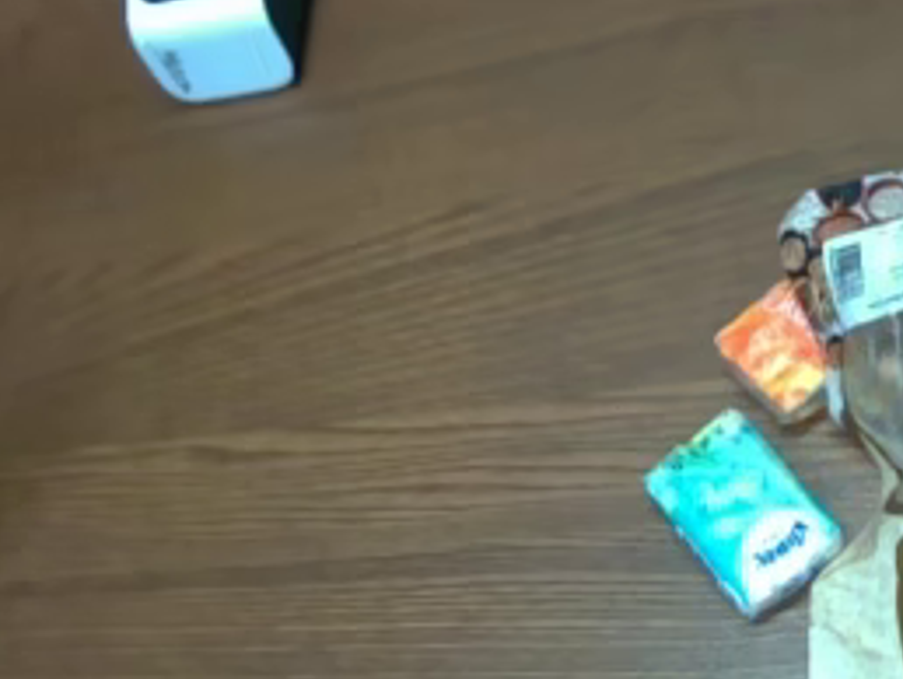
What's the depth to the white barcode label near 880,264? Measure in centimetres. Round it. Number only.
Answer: 45
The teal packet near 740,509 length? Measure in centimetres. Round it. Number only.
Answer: 8
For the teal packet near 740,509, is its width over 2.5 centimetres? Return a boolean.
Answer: True
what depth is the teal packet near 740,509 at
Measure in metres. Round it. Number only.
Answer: 0.47
